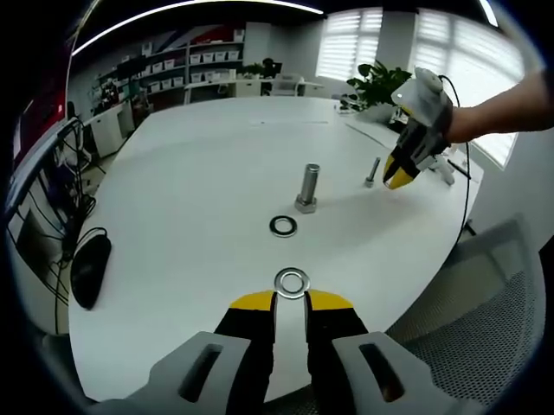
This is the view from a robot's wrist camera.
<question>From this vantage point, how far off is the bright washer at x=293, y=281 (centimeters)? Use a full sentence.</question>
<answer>The bright washer at x=293, y=281 is at a depth of 18.5 cm.</answer>
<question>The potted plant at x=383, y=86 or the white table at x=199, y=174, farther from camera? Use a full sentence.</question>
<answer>Comparing the potted plant at x=383, y=86 with the white table at x=199, y=174, the object at greater depth is the potted plant.</answer>
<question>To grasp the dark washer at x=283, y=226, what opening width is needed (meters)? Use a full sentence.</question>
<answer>A gripper closing on the dark washer at x=283, y=226 needs an opening of about 0.036 m.</answer>
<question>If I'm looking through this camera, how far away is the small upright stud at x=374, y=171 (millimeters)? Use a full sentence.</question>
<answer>The small upright stud at x=374, y=171 appears at a camera distance of 312 mm.</answer>
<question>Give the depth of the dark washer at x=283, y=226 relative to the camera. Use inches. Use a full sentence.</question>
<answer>From the lens, the dark washer at x=283, y=226 is about 9.4 in away.</answer>
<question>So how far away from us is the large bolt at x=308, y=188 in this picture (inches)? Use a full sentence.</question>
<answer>Relative to the camera, the large bolt at x=308, y=188 sits at a depth of 9.4 in.</answer>
